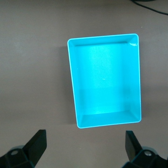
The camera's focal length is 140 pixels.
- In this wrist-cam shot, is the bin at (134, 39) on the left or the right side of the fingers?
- right
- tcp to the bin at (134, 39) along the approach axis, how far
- approx. 12.6 inches
